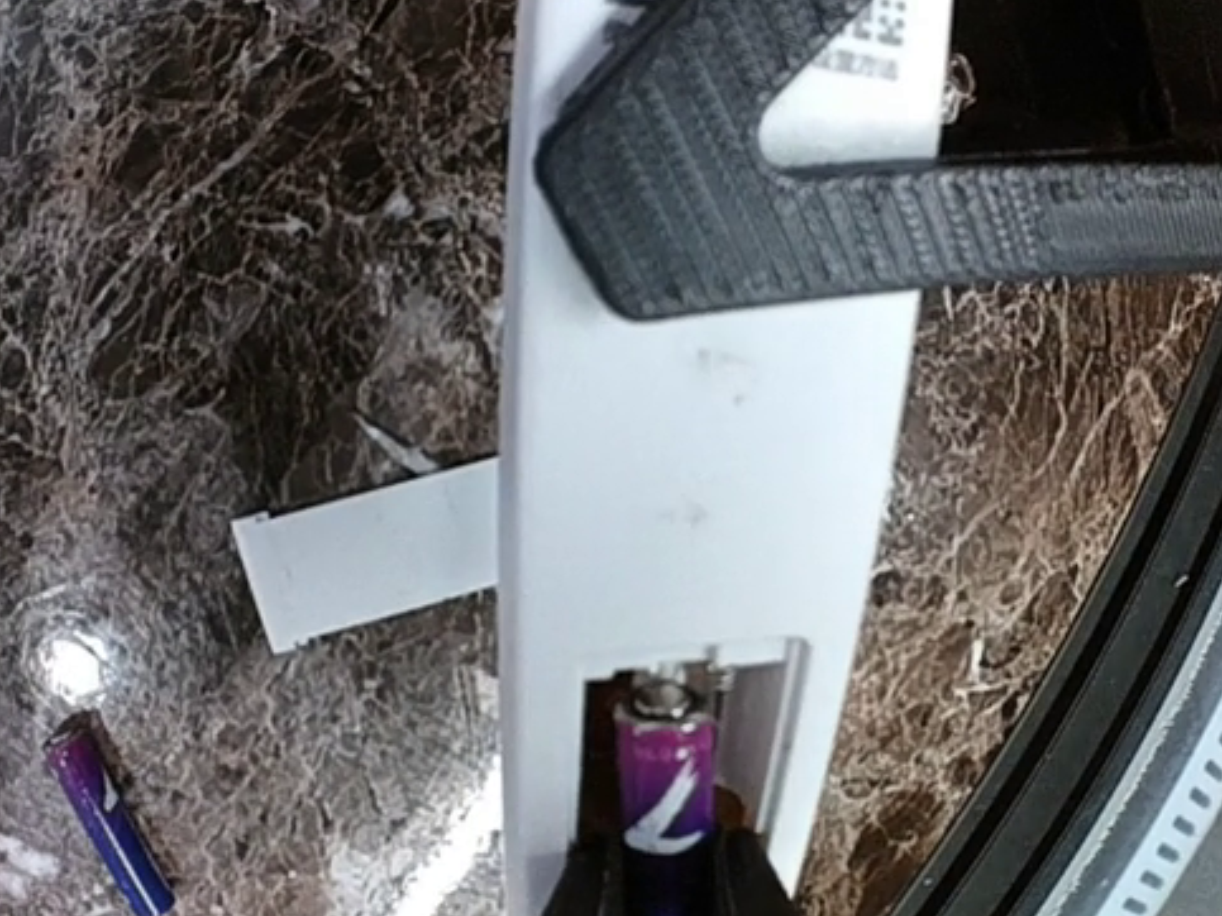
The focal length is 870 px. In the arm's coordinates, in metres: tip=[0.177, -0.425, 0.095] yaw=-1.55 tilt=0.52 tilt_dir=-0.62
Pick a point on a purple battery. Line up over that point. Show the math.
Purple battery: pixel (666, 808)
Spot straight below the gripper: (670, 865)
Gap right in the image ~ -0.004 m
Gap up in the image ~ 0.015 m
Image right, in the arm's axes = (cos(yaw), sin(yaw)) = (cos(-1.55), sin(-1.55)) = (0.021, -1.000)
Image up, in the arm's axes = (-sin(yaw), cos(yaw)) = (1.000, 0.021)
Move = gap right * image right + gap up * image up = -0.004 * (0.021, -1.000) + 0.015 * (1.000, 0.021) = (0.015, 0.004) m
Goal = tip + move = (0.177, -0.425) + (0.015, 0.004) = (0.192, -0.421) m
Distance to move = sqrt(0.015**2 + 0.004**2) = 0.016 m
Lined up before moving (within 0.02 m)? 0.016 < 0.02, so yes
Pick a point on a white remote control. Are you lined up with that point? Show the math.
White remote control: pixel (699, 428)
Spot straight below the gripper: (670, 865)
Gap right in the image ~ -0.003 m
Gap up in the image ~ 0.052 m
Image right, in the arm's axes = (cos(yaw), sin(yaw)) = (cos(-1.55), sin(-1.55)) = (0.021, -1.000)
Image up, in the arm's axes = (-sin(yaw), cos(yaw)) = (1.000, 0.021)
Move = gap right * image right + gap up * image up = -0.003 * (0.021, -1.000) + 0.052 * (1.000, 0.021) = (0.052, 0.004) m
Goal = tip + move = (0.177, -0.425) + (0.052, 0.004) = (0.229, -0.421) m
Distance to move = sqrt(0.052**2 + 0.004**2) = 0.052 m
Lined up (within 0.02 m)? 0.052 >= 0.02, so no
